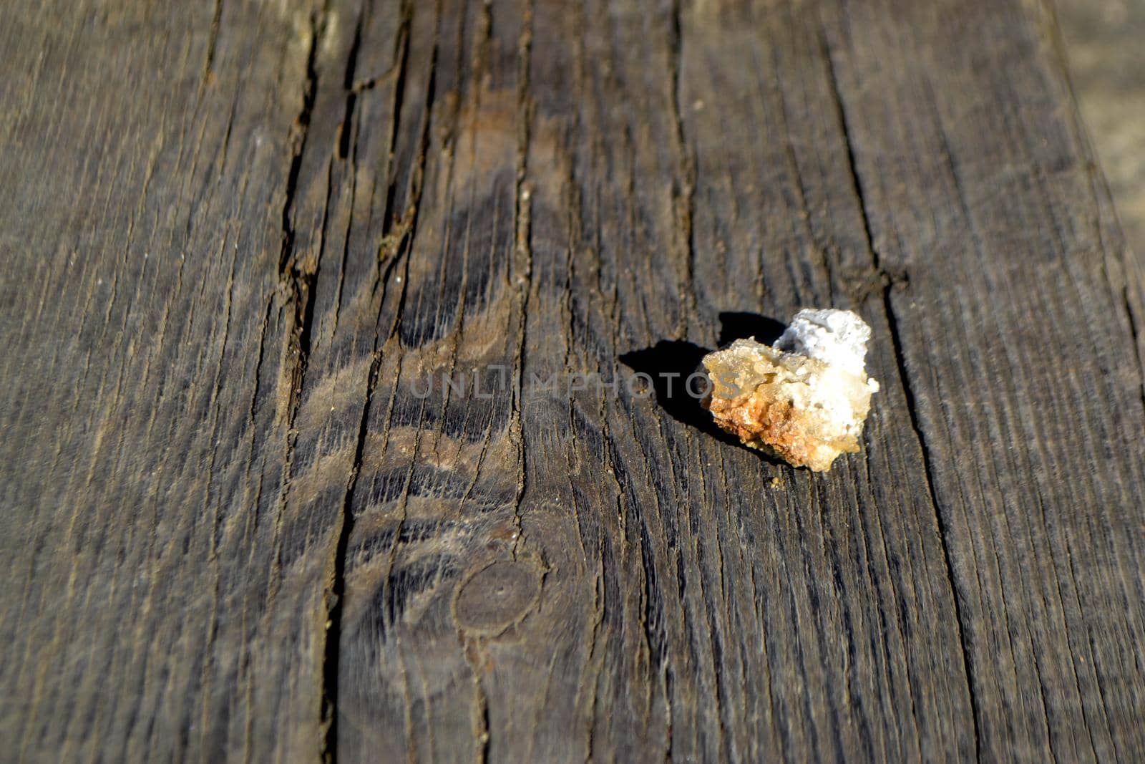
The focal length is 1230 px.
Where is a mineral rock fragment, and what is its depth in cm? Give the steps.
Location: (797, 389)
Edge pixels: (713, 414), (864, 369)
Size in the image = √((864 − 713)² + (414 − 369)²) = 158 px
Actual size ≈ 2.6 cm
Distance from the camera = focal length × actual size / size in the image = 1230 × 2.6 / 158 = 20.2 cm
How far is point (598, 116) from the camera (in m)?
0.248
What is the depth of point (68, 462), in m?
0.191
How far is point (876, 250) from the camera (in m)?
0.228
